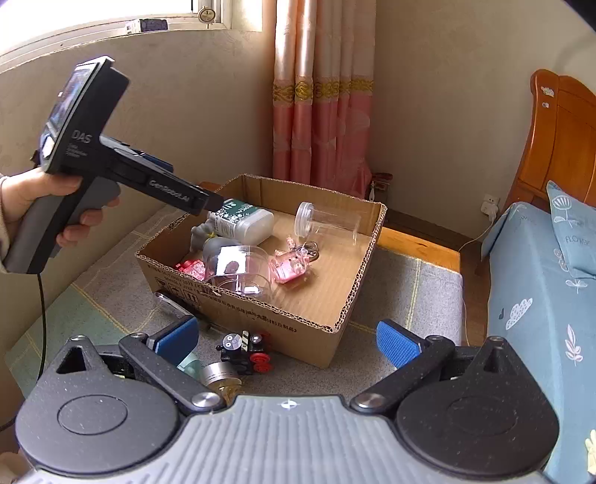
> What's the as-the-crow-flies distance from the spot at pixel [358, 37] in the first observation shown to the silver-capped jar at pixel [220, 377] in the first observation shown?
~1001 mm
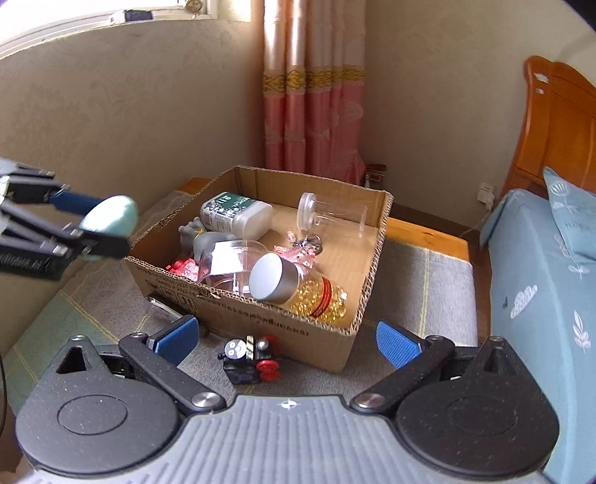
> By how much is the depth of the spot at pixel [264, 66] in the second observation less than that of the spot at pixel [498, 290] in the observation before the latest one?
194 mm
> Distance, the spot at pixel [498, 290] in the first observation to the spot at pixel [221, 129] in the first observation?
~1029 mm
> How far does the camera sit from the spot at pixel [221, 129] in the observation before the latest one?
~608 mm
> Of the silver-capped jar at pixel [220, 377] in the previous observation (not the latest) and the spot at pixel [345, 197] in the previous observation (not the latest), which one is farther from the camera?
the spot at pixel [345, 197] in the previous observation (not the latest)
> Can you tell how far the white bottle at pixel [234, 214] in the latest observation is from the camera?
~347 mm
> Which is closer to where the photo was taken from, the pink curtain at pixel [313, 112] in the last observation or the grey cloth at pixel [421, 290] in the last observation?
the grey cloth
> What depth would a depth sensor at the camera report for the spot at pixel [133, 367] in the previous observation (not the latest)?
~75 mm
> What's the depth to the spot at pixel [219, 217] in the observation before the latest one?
~388 mm
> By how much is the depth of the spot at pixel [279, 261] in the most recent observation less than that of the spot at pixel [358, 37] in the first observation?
478 mm
